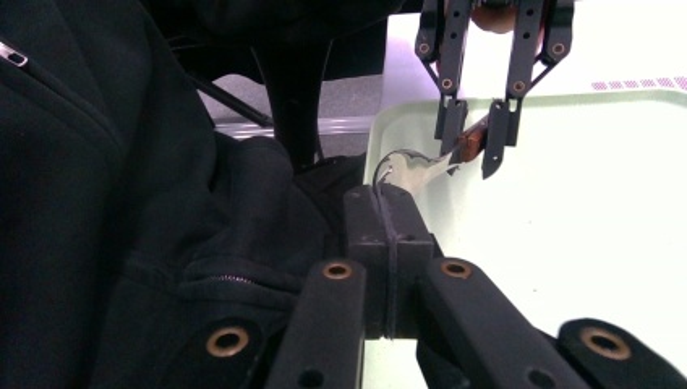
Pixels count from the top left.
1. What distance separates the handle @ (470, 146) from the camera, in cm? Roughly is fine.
I'd say 18 cm.
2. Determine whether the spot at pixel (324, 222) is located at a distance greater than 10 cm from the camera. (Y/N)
Y.
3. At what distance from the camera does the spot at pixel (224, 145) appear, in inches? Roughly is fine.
Maybe 12 in.
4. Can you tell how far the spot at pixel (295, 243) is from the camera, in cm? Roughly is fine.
I'd say 26 cm.
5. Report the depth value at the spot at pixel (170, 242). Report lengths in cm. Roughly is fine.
Around 23 cm.
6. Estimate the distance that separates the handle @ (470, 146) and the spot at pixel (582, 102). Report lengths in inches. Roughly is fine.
My estimate is 8 in.
